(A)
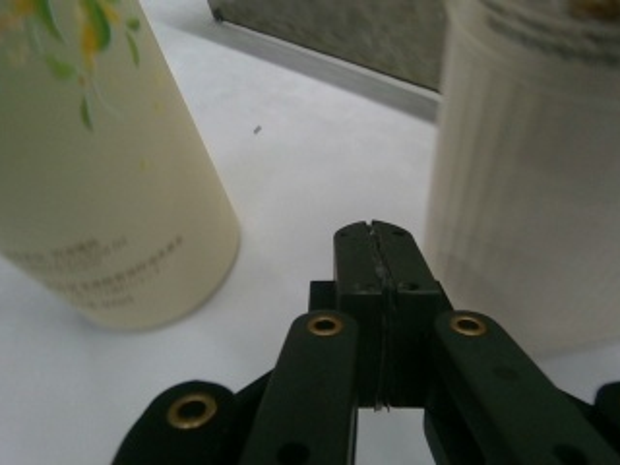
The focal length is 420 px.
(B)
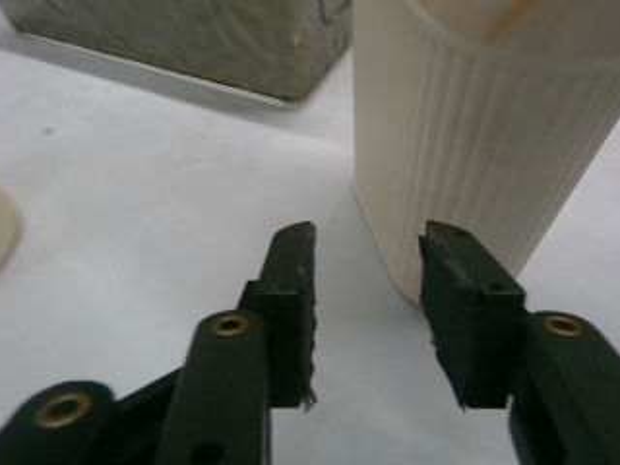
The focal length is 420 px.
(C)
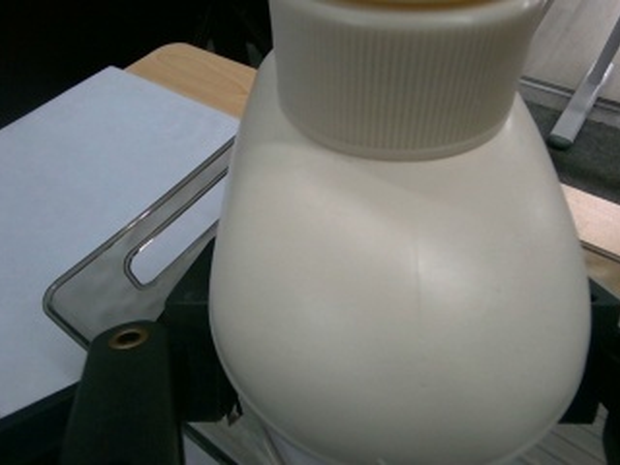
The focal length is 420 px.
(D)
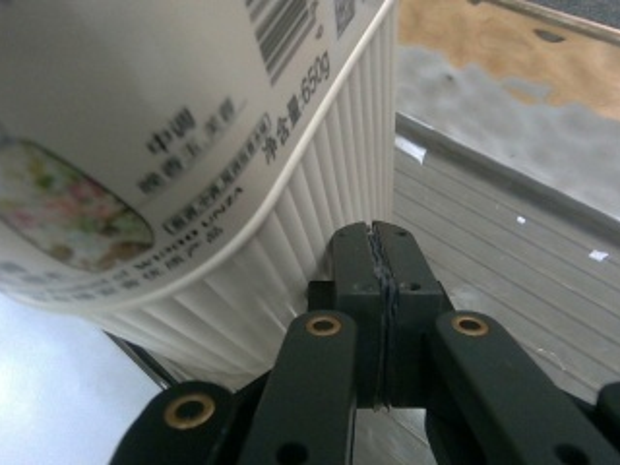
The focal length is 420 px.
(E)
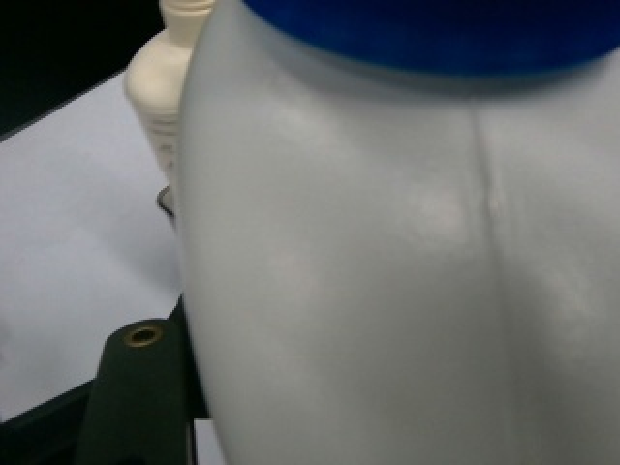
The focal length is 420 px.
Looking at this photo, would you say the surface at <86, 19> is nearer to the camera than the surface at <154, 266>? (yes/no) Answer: no
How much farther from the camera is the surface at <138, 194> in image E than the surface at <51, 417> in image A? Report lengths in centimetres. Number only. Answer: 24.7
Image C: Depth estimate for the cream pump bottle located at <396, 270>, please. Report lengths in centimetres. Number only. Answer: 6.1
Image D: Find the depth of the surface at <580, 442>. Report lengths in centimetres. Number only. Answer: 4.7
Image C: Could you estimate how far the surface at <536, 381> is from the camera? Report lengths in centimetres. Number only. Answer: 5.9
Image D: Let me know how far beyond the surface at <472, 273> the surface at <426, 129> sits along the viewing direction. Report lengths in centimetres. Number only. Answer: 3.5
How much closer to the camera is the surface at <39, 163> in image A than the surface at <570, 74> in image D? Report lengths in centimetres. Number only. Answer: 3.1
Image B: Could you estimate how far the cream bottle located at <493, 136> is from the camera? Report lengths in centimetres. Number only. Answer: 9.8
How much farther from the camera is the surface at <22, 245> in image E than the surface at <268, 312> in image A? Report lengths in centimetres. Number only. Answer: 20.7
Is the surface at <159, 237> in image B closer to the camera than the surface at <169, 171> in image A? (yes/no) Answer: no
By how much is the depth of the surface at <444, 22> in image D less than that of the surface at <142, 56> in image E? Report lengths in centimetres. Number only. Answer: 6.3
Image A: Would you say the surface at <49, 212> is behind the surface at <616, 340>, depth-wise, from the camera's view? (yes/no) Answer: no
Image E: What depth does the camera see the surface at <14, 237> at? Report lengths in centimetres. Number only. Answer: 38.5
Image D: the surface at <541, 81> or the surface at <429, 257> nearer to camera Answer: surface at <541, 81>
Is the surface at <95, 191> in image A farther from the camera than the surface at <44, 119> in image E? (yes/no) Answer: no
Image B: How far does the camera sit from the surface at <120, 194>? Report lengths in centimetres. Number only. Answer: 22.4
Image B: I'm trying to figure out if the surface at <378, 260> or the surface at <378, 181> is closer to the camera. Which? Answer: surface at <378, 181>
